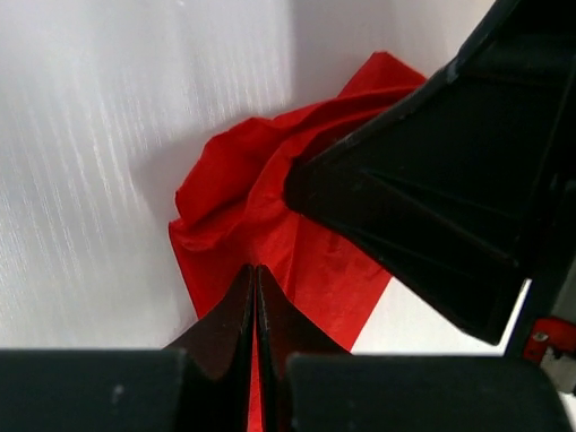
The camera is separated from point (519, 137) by 0.091 m.
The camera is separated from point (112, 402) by 0.031 m.
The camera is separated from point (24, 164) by 0.126 m.
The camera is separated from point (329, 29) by 0.154 m.
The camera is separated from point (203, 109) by 0.143 m.
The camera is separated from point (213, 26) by 0.138 m.
